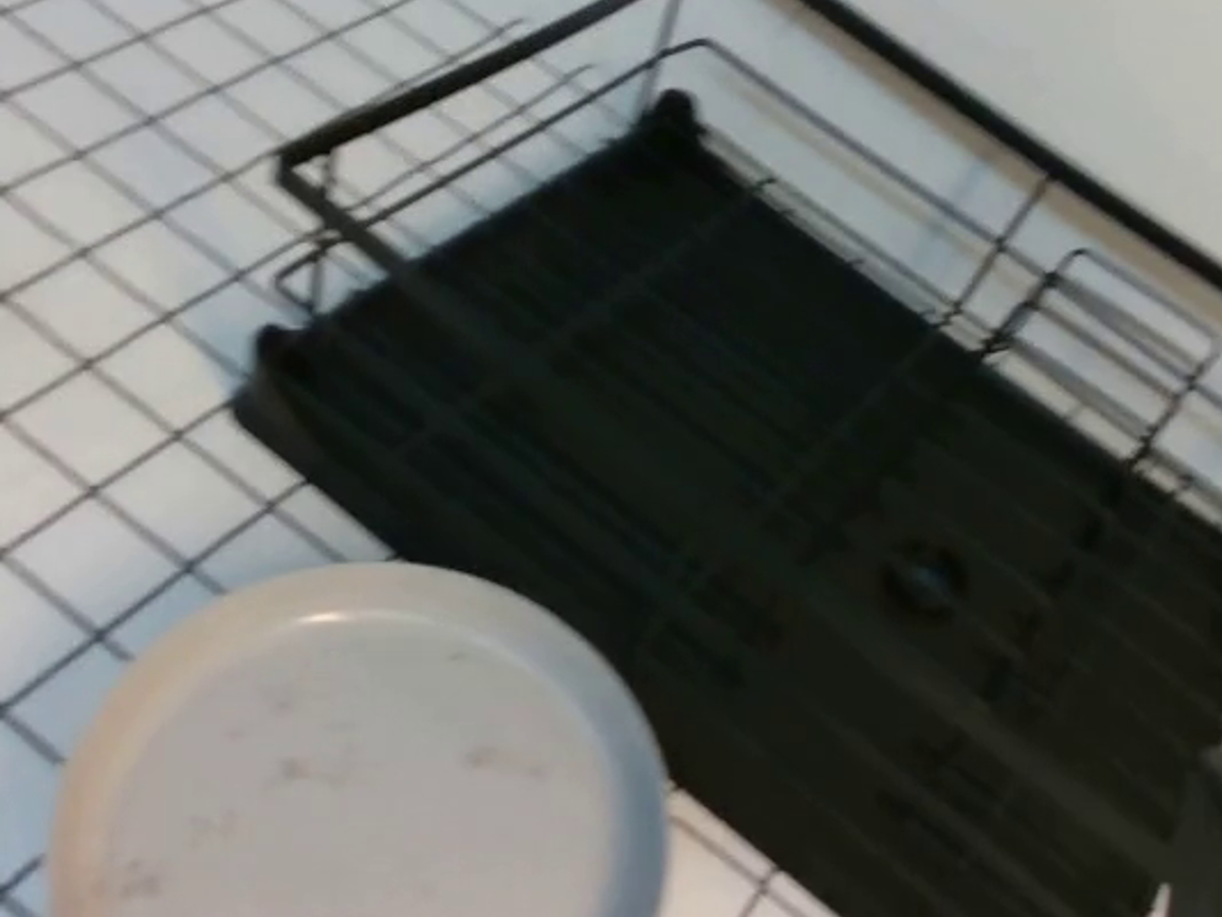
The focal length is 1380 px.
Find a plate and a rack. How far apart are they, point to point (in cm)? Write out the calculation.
Plate: at (347, 782), depth ≈ 46.8 cm
Rack: at (805, 473), depth ≈ 64.2 cm
Difference across the image ≈ 19.5 cm
Depth difference = 64.2 − 46.8 = 17.4 cm
Total distance = √(difference across the image² + depth difference²) = √(19.5² + 17.4²) = 26.1 cm
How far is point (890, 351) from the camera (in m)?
0.72
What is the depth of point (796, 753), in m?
0.55
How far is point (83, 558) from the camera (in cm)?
50.7
